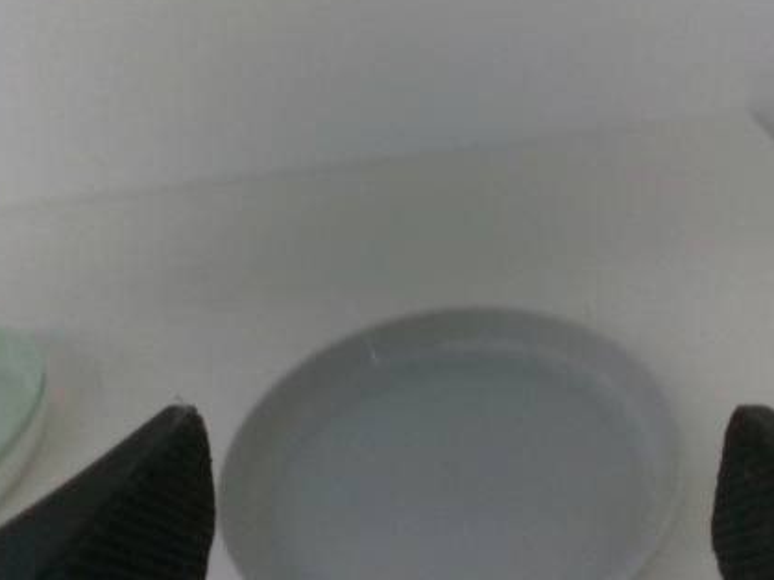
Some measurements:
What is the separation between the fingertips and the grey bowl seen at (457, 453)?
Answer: 23.9cm away.
